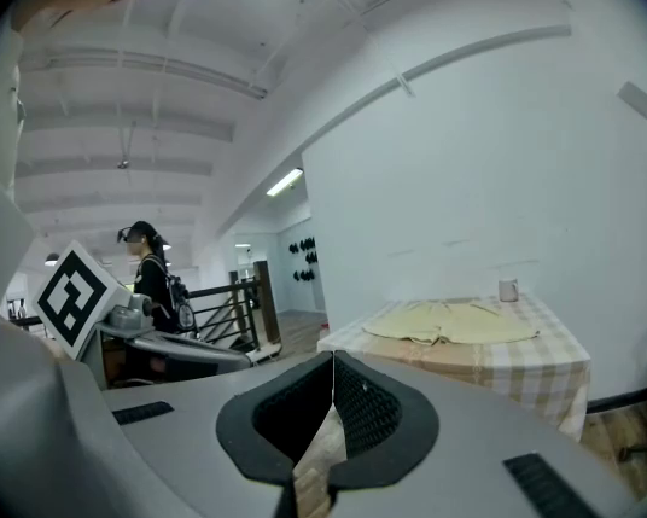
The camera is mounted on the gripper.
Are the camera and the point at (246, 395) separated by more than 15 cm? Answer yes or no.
no
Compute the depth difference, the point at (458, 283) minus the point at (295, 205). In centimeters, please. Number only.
-377
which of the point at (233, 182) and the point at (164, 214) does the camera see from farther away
point at (164, 214)
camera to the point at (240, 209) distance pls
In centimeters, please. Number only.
272
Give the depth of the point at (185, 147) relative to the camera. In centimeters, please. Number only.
288
